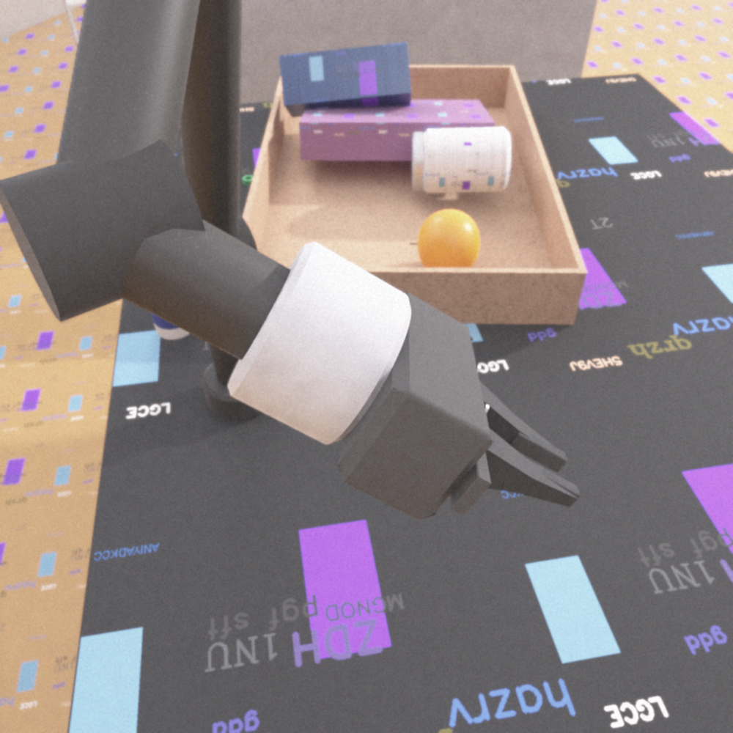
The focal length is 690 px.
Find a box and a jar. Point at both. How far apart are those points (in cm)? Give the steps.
Box: pixel (346, 78), depth ≈ 102.5 cm
Jar: pixel (461, 160), depth ≈ 92.5 cm
Difference across the image ≈ 21.8 cm
Depth difference = 102.5 - 92.5 = 10.0 cm
Total distance = √(difference across the image² + depth difference²) = √(21.8² + 10.0²) = 24.0 cm
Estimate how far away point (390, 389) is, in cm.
24.7
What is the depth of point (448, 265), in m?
0.834
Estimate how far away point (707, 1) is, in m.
4.308
